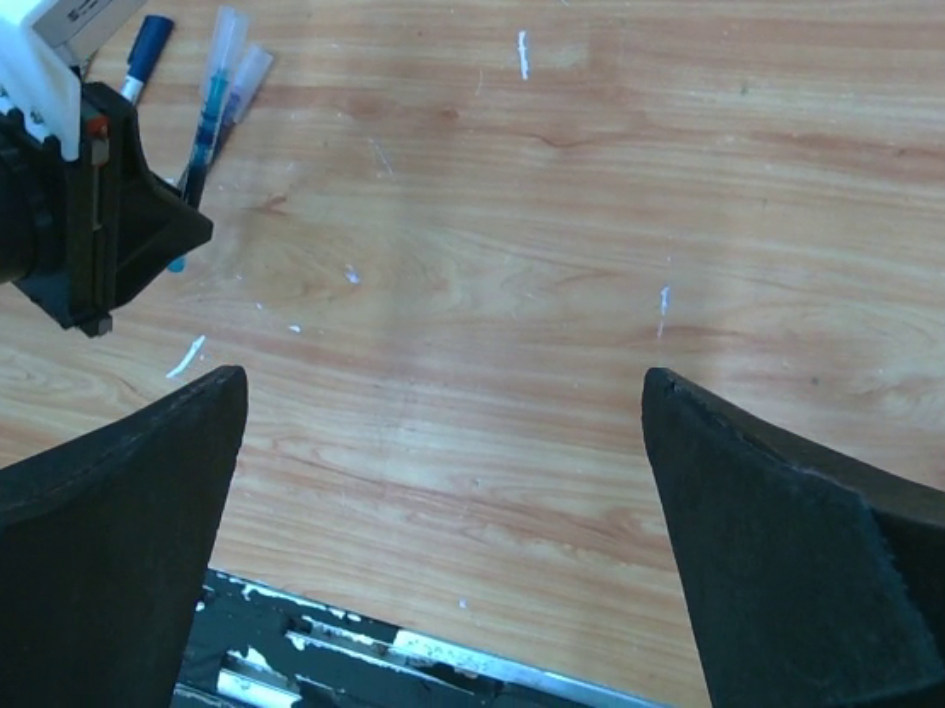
gripper lateral delta to the blue-ended pen at (155,28) - 170 mm to the left
gripper lateral delta to the small white scrap at (201,341) - 134 mm to the left
the blue-ended pen at (155,28) ahead of fingertips along the gripper's pointing direction - 297 mm
